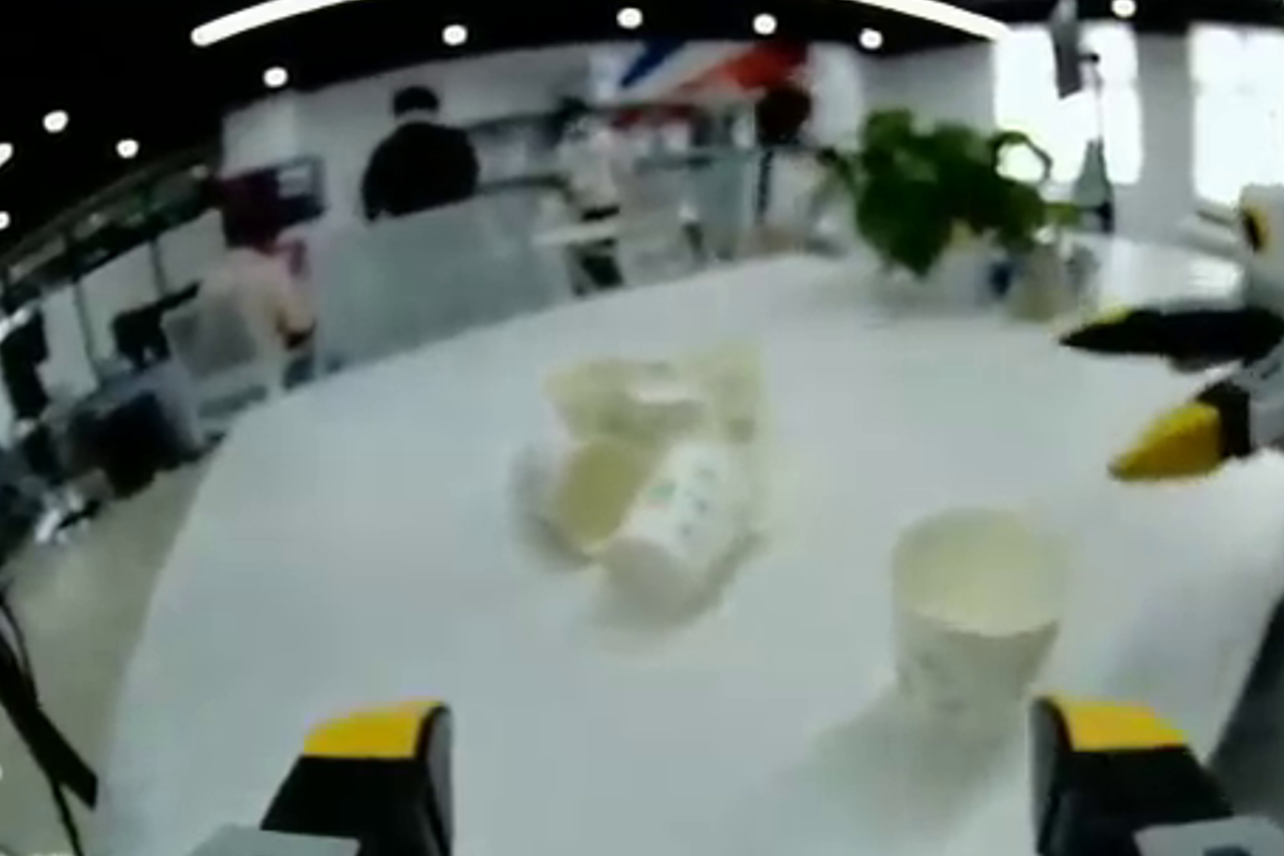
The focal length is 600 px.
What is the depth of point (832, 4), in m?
5.293
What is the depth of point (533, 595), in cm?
34.2
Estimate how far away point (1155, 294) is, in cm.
90.1
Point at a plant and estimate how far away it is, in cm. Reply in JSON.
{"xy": [930, 184], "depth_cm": 70.3}
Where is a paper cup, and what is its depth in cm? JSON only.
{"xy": [685, 527], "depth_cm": 30.5}
